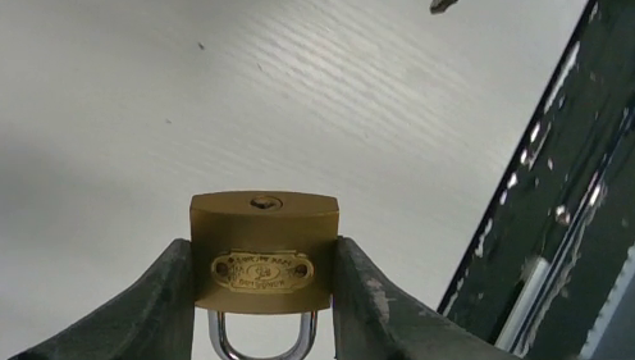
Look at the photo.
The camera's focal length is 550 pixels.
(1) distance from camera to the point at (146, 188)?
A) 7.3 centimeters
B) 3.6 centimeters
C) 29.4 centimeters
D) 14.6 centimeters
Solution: C
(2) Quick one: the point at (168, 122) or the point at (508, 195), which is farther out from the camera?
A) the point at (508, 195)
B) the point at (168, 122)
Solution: A
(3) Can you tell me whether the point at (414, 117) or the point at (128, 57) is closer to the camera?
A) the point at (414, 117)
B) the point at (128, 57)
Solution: B
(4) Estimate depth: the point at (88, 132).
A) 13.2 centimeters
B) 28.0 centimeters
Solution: B
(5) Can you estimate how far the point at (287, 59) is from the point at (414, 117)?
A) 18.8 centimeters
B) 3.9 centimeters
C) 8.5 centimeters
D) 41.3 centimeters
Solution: C
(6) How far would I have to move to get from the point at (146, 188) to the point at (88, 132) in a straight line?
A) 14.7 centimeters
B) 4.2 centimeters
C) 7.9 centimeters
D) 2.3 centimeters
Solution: B
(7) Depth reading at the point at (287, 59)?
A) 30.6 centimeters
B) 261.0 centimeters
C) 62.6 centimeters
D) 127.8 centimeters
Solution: A
